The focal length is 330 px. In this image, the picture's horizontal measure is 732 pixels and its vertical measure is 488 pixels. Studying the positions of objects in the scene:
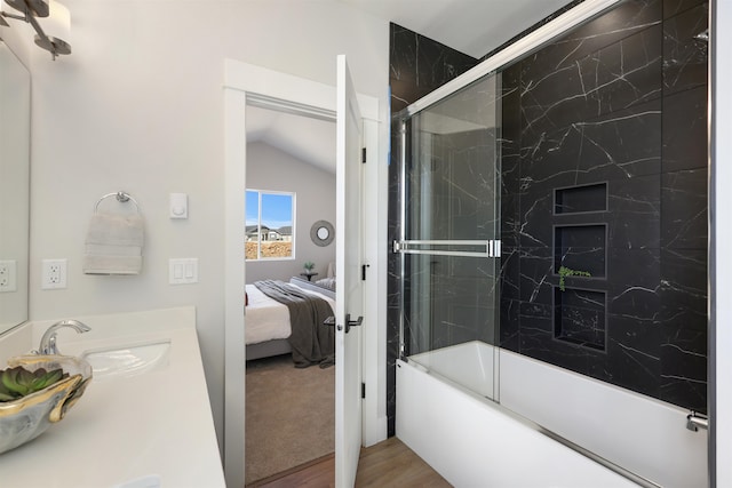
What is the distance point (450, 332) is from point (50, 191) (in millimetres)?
2099

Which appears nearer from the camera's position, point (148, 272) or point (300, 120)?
point (148, 272)

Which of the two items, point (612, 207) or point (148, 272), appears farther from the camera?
point (612, 207)

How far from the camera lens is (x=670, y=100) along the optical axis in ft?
5.11

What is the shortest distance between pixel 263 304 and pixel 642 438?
3078mm

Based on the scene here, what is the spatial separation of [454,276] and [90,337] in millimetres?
1835

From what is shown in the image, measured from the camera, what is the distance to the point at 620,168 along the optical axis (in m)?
1.78

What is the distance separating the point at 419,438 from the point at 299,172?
5.26 meters

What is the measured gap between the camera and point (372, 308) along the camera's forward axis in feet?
6.75

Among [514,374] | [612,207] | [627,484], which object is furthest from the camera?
[514,374]

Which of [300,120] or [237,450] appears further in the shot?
[300,120]

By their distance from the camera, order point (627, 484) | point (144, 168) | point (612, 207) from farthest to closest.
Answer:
1. point (612, 207)
2. point (144, 168)
3. point (627, 484)

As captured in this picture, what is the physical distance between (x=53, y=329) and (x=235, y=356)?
2.52 ft

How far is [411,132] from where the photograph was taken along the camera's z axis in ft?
7.05

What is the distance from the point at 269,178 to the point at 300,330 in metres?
3.48

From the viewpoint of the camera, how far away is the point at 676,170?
1.54m

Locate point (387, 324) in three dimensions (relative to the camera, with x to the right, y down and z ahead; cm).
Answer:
(14, 52, 212)

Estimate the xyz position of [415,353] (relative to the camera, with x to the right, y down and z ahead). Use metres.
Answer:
(0.32, 0.71, 2.12)

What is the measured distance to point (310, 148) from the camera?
5.38 metres

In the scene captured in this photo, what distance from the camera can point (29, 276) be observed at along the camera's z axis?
49.1 inches

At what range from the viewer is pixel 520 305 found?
2295mm

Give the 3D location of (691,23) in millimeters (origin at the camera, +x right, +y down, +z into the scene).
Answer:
(1476, -1001, 1476)

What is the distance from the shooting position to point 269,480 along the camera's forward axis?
176cm
